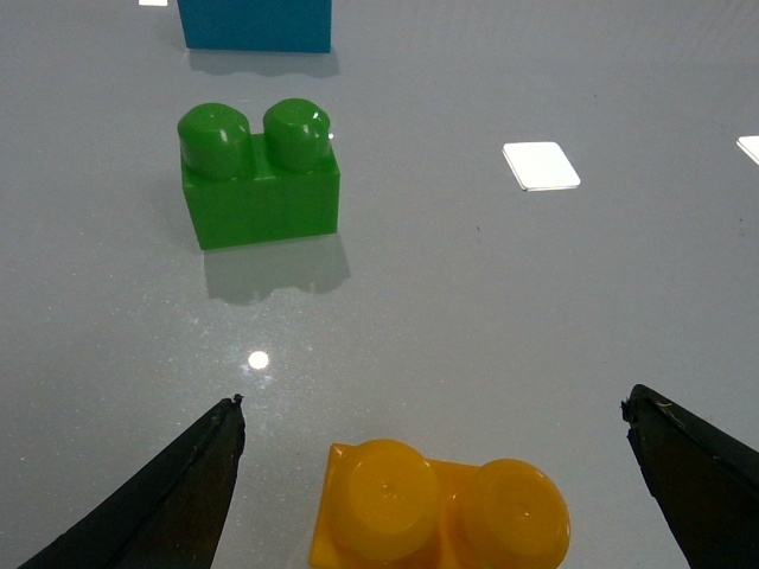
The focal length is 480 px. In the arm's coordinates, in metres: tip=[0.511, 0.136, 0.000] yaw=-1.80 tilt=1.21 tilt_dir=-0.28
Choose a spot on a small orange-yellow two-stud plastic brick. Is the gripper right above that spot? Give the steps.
Small orange-yellow two-stud plastic brick: at (440, 511)
Where the gripper would land: (402, 432)
Offset right in the picture ~ 0.010 m
Offset up in the picture ~ -0.017 m
Picture right, in the arm's axes = (cos(yaw), sin(yaw)) = (cos(-1.80), sin(-1.80)) = (-0.227, -0.974)
Picture up, in the arm's axes = (-sin(yaw), cos(yaw)) = (0.974, -0.227)
Move = offset right * picture right + offset up * picture up = 0.010 * (-0.227, -0.974) + (-0.017) * (0.974, -0.227) = (-0.019, -0.006) m
New position = tip + move = (0.511, 0.136) + (-0.019, -0.006) = (0.492, 0.130) m
Length of the move = sqrt((-0.019)**2 + (-0.006)**2) = 0.01992 m
Lined up (within 0.02 m)? 0.01992 < 0.02, so yes
